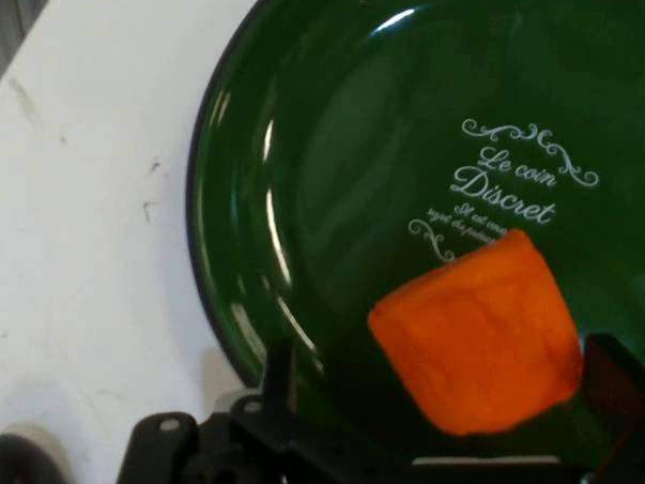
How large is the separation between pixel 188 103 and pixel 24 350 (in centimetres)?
12.9

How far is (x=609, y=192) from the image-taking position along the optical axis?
0.242 m

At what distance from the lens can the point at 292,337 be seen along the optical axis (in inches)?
9.85

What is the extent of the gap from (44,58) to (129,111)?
5.2cm

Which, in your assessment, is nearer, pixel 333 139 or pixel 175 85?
pixel 333 139

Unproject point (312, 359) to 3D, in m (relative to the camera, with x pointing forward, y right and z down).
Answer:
(0.250, -0.004, 0.045)

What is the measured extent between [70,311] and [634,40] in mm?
251

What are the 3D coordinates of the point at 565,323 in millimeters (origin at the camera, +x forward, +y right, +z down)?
(189, 70, 24)

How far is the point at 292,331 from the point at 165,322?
5.7 cm

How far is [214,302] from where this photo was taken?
236 millimetres

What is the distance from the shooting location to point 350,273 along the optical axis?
0.255 m

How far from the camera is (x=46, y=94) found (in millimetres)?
297

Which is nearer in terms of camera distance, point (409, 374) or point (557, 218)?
point (409, 374)

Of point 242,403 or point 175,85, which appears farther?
point 175,85

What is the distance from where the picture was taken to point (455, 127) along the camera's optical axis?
0.838ft

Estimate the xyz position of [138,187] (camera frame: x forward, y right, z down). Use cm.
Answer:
(28.2, -8.0, -2.4)

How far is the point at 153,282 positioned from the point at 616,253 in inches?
7.19

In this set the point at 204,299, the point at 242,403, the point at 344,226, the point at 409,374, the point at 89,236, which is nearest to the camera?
the point at 242,403

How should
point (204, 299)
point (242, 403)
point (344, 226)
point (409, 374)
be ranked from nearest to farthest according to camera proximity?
1. point (242, 403)
2. point (409, 374)
3. point (204, 299)
4. point (344, 226)

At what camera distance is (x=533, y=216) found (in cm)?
24.6

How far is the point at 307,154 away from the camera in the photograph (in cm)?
26.3

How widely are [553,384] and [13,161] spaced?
0.246 m

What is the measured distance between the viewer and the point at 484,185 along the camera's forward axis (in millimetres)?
251
